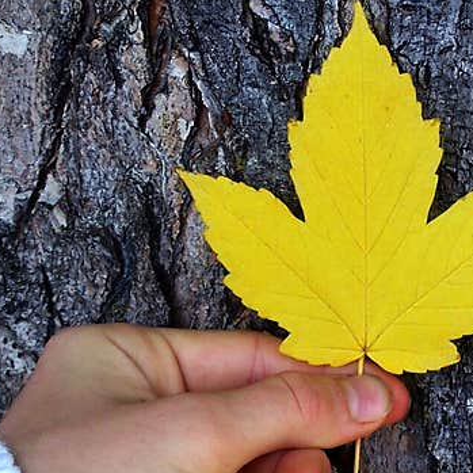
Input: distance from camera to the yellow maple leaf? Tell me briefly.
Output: Estimated at 50.4 cm.
